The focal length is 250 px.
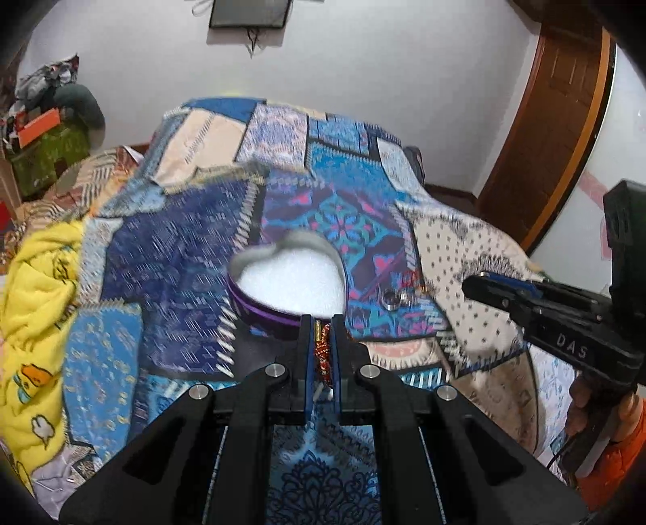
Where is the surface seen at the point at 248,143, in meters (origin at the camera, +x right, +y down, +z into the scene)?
(-0.191, -0.293, 0.557)

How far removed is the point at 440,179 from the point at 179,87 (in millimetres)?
2028

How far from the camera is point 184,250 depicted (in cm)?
21.6

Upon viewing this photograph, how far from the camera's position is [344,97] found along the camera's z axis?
1257 mm

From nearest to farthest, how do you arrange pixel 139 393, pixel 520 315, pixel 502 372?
pixel 520 315 → pixel 139 393 → pixel 502 372

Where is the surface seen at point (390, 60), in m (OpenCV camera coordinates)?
(0.399, -1.203, 1.097)

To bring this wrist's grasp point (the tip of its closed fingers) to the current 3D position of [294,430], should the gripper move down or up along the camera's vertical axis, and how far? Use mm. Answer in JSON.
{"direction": "down", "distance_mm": 75}

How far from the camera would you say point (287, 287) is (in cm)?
19.5

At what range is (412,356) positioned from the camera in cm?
20.1

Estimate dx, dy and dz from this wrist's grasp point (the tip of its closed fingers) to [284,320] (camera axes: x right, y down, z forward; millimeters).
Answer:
(-28, 8, 42)

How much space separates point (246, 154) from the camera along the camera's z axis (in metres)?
0.531

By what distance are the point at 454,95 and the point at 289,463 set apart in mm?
1998

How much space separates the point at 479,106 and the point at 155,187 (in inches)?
82.95

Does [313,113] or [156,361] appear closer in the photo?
[156,361]

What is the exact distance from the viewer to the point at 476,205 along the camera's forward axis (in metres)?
1.959

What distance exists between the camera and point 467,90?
126.4 centimetres

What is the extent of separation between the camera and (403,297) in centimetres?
25.9

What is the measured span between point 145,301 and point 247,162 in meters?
0.386

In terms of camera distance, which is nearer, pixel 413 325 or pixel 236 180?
pixel 413 325

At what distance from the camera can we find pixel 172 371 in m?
0.149

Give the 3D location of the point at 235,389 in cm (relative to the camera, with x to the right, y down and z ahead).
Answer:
(-2.9, 4.3, 7.0)

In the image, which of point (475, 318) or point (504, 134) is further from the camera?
point (504, 134)

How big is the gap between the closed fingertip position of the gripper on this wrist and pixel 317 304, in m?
0.053

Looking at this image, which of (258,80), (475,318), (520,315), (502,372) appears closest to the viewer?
(520,315)

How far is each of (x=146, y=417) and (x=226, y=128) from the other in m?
0.635

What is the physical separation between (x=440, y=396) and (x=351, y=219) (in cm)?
25.5

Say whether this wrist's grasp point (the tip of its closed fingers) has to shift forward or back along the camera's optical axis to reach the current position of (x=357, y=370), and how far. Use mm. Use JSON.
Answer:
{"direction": "back", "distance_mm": 52}
